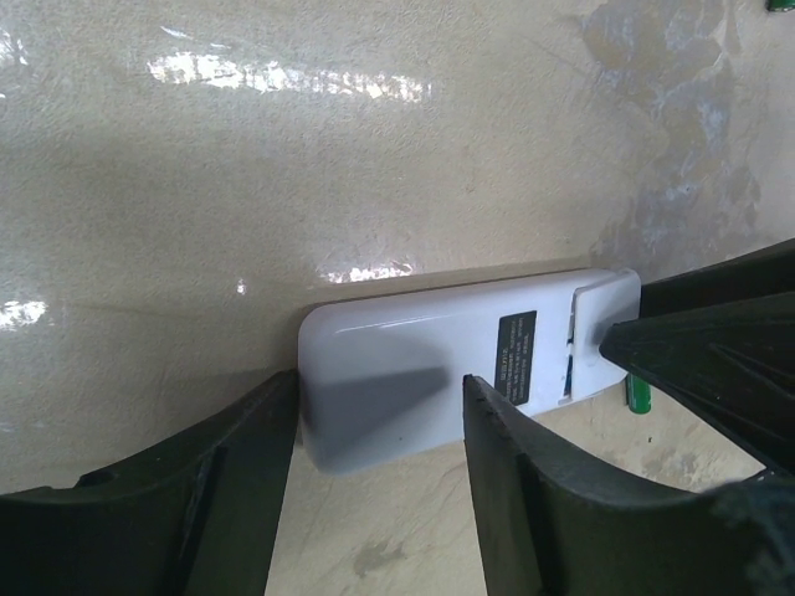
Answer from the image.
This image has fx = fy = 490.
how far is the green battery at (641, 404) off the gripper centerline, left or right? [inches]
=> Right by 4.9 inches
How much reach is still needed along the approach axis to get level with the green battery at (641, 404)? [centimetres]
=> 4.0 centimetres
